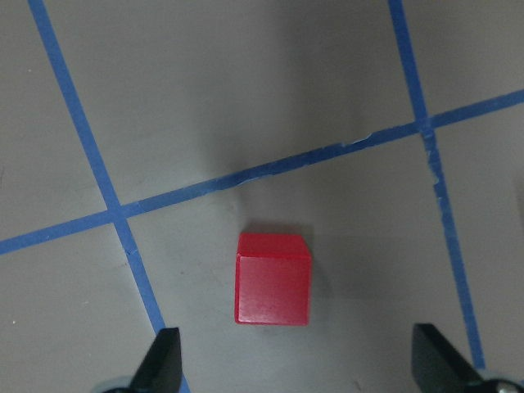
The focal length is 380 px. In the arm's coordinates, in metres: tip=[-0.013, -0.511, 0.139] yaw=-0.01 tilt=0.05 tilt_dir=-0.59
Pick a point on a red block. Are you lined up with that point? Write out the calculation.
Red block: pixel (273, 278)
Where the gripper would land: (280, 273)
Error right in the image ~ -0.005 m
Error up in the image ~ -0.003 m
Image right, in the arm's axes = (cos(yaw), sin(yaw)) = (cos(-0.01), sin(-0.01)) = (1.000, -0.010)
Image up, in the arm's axes = (-sin(yaw), cos(yaw)) = (0.010, 1.000)
Move = error right * image right + error up * image up = -0.005 * (1.000, -0.010) + (-0.003) * (0.010, 1.000) = (-0.005, -0.003) m
Goal = tip + move = (-0.013, -0.511) + (-0.005, -0.003) = (-0.018, -0.514) m
Length of the move = sqrt((-0.005)**2 + (-0.003)**2) = 0.006 m
Lined up (within 0.02 m)? 0.006 < 0.02, so yes
